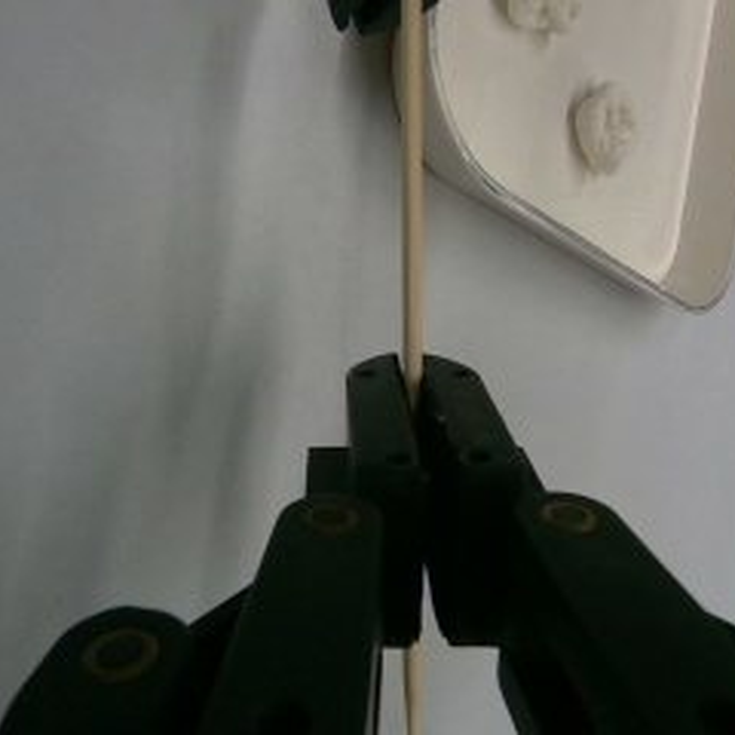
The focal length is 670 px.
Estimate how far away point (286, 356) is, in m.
0.129
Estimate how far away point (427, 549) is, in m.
0.083
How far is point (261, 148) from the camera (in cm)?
12.3
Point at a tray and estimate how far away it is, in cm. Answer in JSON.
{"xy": [644, 222], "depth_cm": 21.0}
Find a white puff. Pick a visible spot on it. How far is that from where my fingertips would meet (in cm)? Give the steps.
Where the fingertips would meet: at (400, 405), depth ≈ 11.2 cm
White puff: at (604, 114), depth ≈ 17.7 cm
Ahead = object depth - fingertip depth = 17.7 - 11.2 = 6.5 cm
Right of the fingertips ≈ 6.0 cm
Down from the fingertips ≈ -7.4 cm
Straight-line distance = √(ahead² + right² + down²) = √(6.5² + 6.0² + (-7.4)²) = 11.5 cm
